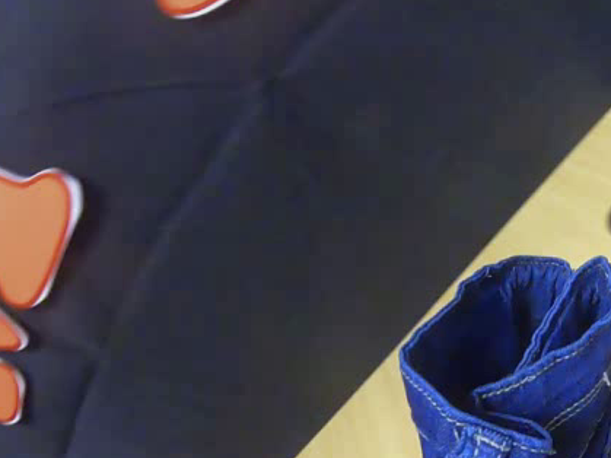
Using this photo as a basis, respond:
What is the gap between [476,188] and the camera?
45.5 cm

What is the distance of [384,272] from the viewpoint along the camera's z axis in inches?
18.82

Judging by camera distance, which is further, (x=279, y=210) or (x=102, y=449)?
(x=102, y=449)

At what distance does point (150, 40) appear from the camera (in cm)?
32.6

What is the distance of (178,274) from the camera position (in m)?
0.42

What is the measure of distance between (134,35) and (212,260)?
0.23 m

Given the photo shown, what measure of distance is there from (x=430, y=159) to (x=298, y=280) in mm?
182

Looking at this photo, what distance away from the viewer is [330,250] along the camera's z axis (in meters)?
0.45

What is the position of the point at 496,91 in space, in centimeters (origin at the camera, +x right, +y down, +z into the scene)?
(16.9, -15.3, 39.8)

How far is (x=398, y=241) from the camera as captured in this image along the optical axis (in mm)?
462

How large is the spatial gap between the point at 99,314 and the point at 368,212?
0.28 m

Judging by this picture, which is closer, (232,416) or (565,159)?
(565,159)

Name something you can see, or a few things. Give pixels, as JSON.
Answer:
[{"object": "waist", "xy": [515, 382]}]

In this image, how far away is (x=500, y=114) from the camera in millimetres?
414

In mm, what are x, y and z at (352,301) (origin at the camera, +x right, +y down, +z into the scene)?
(48, 86, 487)

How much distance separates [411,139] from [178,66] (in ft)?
0.71

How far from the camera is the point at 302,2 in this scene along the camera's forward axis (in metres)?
0.33
